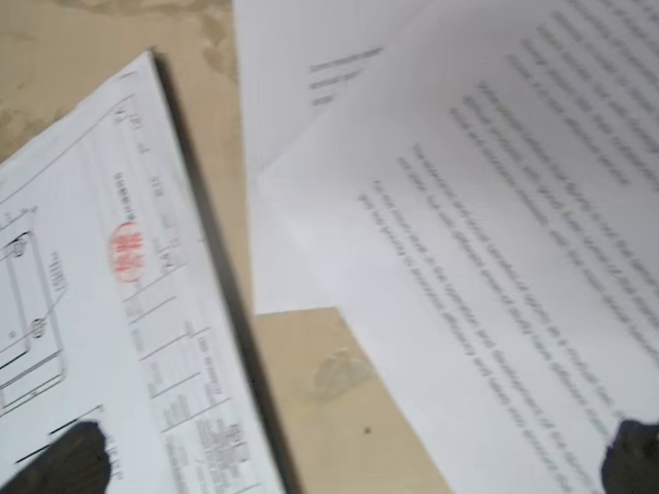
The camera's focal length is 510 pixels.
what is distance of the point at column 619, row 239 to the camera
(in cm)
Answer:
approx. 15.5cm
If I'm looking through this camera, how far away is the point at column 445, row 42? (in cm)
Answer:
approx. 17.6cm
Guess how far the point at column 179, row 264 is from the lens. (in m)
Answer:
approx. 0.230m
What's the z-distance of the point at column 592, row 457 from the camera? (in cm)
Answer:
approx. 16.3cm
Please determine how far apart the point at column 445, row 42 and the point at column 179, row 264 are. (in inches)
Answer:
approx. 5.6in
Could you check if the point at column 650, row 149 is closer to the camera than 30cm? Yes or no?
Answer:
yes
